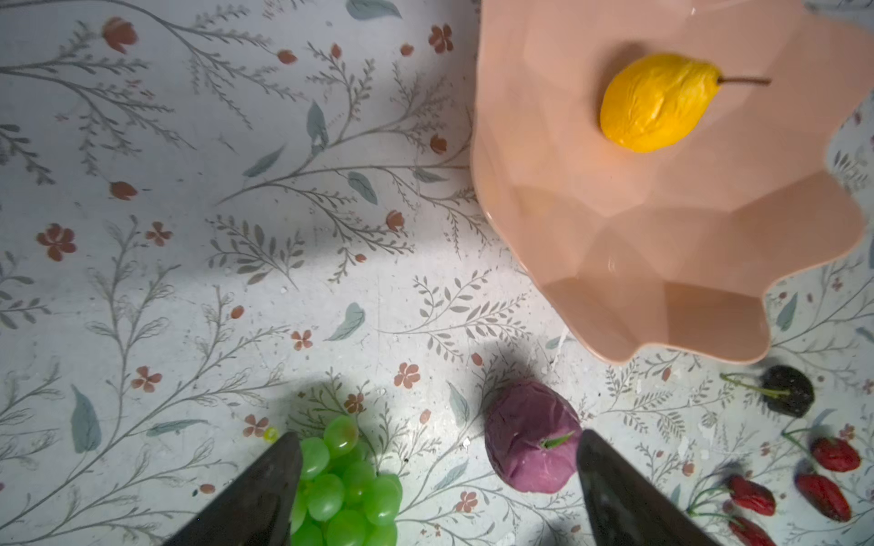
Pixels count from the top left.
If the gripper is at the image centre, which way, right or left, must it move in the image to reach the peach-pink fruit bowl at <653, 243>? right
To get the yellow fruit at <660, 95> closer to the gripper, should someone slide it left or right in the camera image? left
Tearing strips off a print of this image starting at its top, which of the purple fruit at <532, 423> or the yellow fruit at <660, 95> is torn away first? the yellow fruit
If you counted objects on each side of the photo's vertical midline, which side's count, left or right, would include the yellow fruit at <660, 95>? right
Which side, left or right, should the arm veer to deliberately nudge the peach-pink fruit bowl at <653, 243>? right
